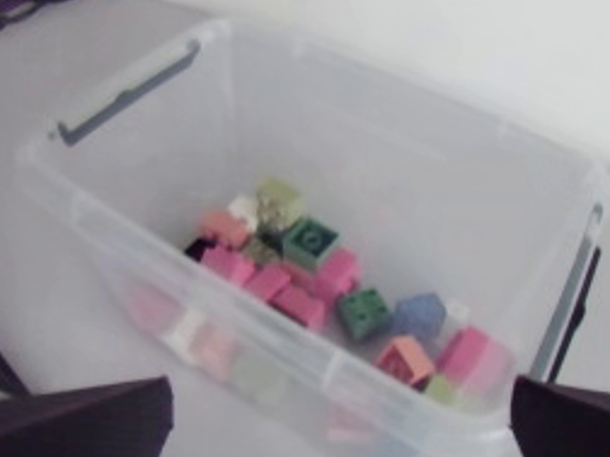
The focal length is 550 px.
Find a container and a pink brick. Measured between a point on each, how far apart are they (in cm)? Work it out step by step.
Container: pixel (463, 204), depth ≈ 34.2 cm
Pink brick: pixel (308, 303), depth ≈ 38.0 cm
Offset in the image plane ≈ 12.0 cm
Depth offset = 38.0 - 34.2 = 3.8 cm
Straight-line distance = √(offset in the image plane² + depth offset²) = √(12.0² + 3.8²) = 12.6 cm
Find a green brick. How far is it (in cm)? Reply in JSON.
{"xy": [361, 305], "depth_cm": 39.1}
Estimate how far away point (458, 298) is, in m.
0.39
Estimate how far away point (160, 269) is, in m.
0.22
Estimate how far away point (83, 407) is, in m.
0.08
